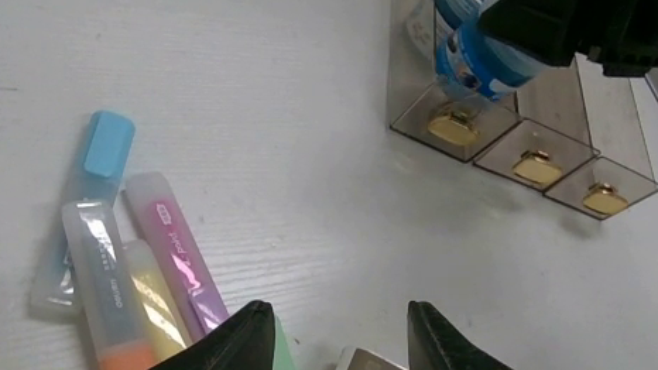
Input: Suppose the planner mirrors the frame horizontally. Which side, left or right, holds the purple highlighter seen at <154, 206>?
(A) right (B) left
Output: A
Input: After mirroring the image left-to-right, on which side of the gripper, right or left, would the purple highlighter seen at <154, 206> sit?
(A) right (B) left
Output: A
